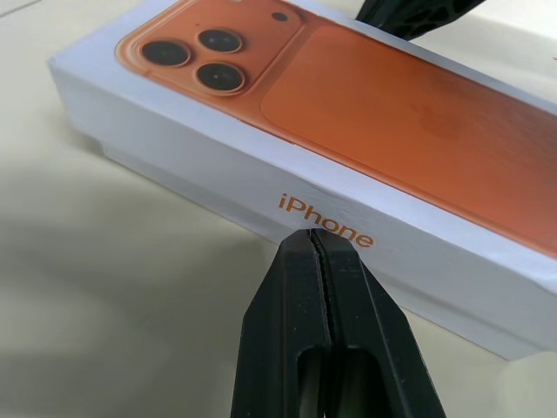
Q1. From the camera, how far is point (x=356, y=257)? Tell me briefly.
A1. Somewhere near 3.0 inches.

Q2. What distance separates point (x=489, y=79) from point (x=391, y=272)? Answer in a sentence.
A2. My estimate is 3.7 inches.

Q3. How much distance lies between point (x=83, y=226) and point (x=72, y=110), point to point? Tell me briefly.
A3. Close to 1.5 inches.

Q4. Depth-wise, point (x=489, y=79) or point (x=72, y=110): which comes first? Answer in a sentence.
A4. That's point (x=72, y=110).

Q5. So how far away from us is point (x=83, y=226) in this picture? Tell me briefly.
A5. 4.6 inches, roughly.

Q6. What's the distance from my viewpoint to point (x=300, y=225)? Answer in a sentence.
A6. Its depth is about 4.0 inches.

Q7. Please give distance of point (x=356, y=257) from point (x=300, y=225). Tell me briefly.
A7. About 1.1 inches.

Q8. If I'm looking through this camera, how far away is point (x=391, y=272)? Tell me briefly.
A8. Approximately 3.9 inches.

